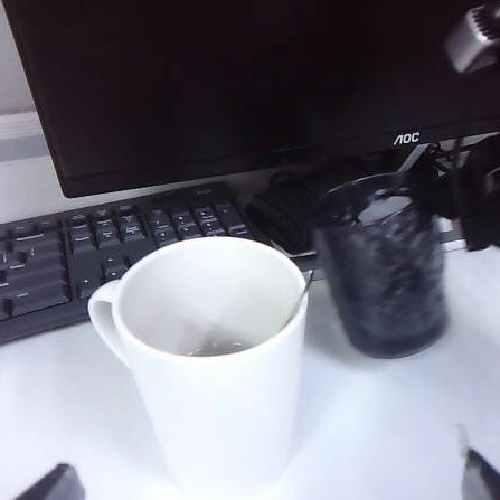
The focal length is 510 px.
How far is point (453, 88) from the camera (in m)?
0.419
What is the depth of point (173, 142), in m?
0.363
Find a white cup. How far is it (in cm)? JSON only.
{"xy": [220, 411], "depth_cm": 21.5}
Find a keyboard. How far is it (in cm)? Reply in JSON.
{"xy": [24, 276], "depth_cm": 37.8}
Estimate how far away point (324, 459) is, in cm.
29.8
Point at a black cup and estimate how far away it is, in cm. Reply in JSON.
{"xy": [377, 243], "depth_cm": 28.3}
